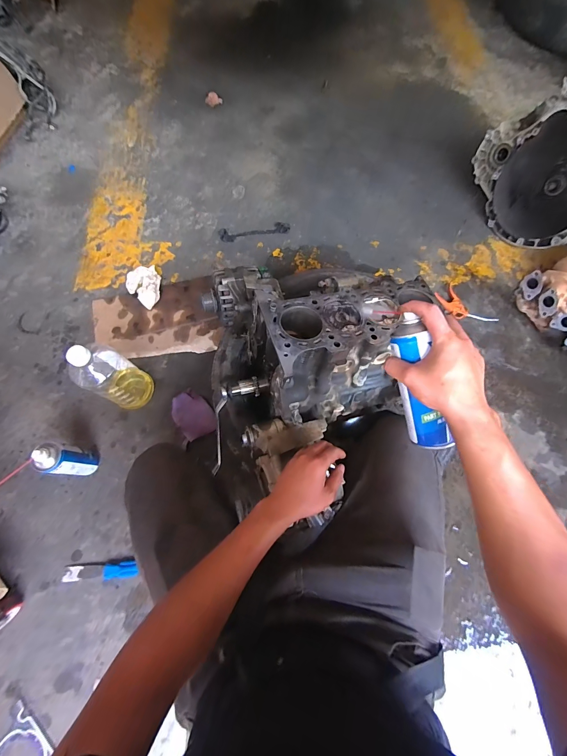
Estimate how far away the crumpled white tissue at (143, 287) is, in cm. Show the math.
Edge pixels: (149, 266), (149, 310)
True size across the view ≈ 13.8 cm
Size in the image = 310 − 266 = 44 px
Focal length ≈ 310 px
Depth = focal length × true size / size in the image = 310 × 13.8 / 44 = 97.2 cm
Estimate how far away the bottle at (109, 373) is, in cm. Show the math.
Edge pixels: (65, 353), (152, 397)
True size across the view ≈ 23.7 cm
Size in the image = √((152 − 65)² + (397 − 353)²) = 97 px
Depth = focal length × true size / size in the image = 310 × 23.7 / 97 = 75.7 cm
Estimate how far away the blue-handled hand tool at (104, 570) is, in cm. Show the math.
Edge pixels: (62, 576), (138, 568)
True size across the view ≈ 18.2 cm
Size in the image = √((138 − 62)² + (576 − 568)²) = 76 px
Depth = focal length × true size / size in the image = 310 × 18.2 / 76 = 74.2 cm
